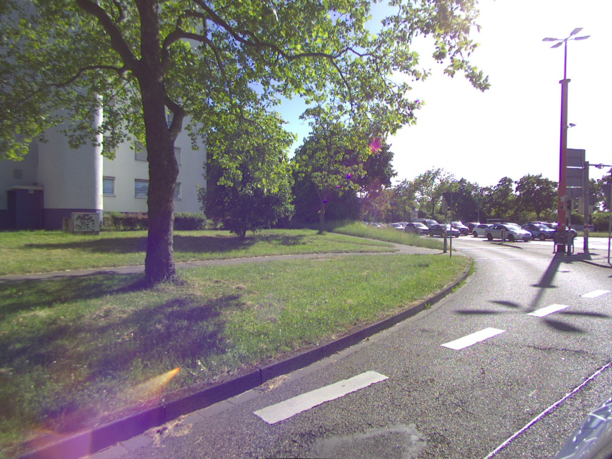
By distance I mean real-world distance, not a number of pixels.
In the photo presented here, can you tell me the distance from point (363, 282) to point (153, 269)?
15.1ft

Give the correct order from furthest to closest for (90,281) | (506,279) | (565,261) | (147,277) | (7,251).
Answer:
1. (565,261)
2. (7,251)
3. (506,279)
4. (90,281)
5. (147,277)

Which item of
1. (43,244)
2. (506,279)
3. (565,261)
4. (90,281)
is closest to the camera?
(90,281)

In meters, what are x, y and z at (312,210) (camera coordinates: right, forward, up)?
(0.65, 41.48, 1.95)

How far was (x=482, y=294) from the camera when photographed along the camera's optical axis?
28.2ft

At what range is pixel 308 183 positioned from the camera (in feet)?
131

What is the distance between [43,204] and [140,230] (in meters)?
5.55

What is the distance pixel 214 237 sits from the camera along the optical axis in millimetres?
20170

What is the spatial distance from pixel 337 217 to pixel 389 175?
8662 mm

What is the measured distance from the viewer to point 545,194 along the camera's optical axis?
257 ft

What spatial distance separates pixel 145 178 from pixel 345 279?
2413 centimetres

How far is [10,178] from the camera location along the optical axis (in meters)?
22.6

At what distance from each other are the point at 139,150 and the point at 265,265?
70.6 feet

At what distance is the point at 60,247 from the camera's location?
13711 mm

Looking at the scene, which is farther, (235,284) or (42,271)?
(42,271)

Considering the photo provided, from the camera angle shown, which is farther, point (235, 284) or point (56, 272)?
point (56, 272)

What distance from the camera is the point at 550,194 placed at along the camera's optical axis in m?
76.9

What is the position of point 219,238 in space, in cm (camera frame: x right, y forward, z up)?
(-458, 1995, -45)

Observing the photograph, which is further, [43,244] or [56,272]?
[43,244]

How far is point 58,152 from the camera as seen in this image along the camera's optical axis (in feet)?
68.9

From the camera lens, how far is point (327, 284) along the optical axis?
851 cm

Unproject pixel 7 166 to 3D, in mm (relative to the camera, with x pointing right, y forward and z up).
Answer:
(-18097, 22487, 3671)

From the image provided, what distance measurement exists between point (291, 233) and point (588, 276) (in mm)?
17288
